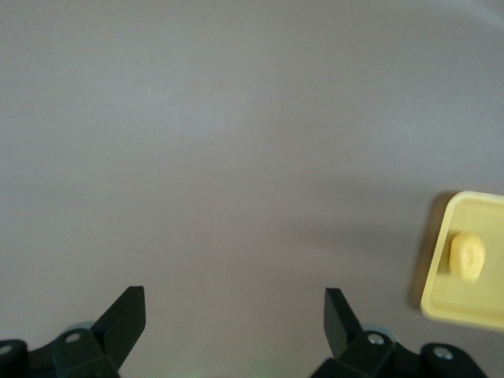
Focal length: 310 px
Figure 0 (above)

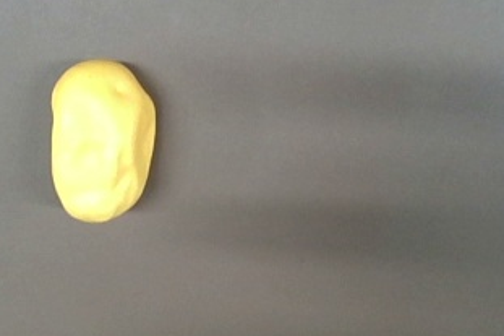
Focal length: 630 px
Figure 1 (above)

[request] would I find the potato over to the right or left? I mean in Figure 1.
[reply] Left
